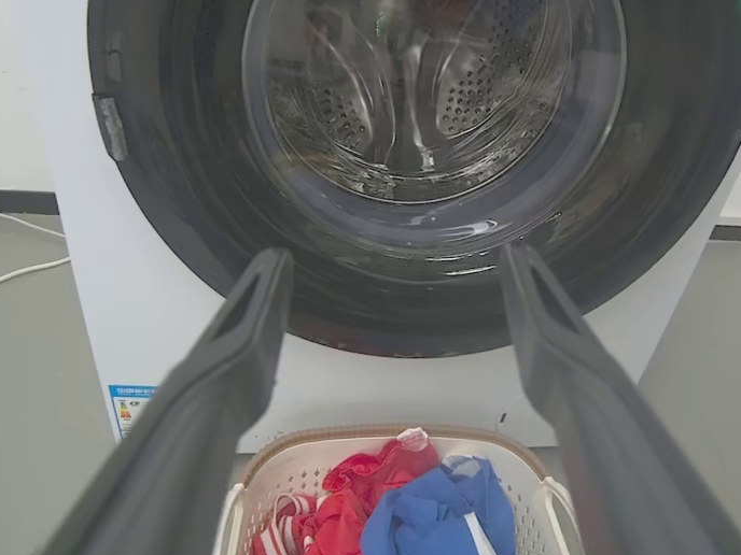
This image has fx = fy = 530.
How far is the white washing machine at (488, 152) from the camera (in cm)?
43.1
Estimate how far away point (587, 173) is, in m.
0.471
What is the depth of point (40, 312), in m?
0.839
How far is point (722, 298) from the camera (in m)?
1.108
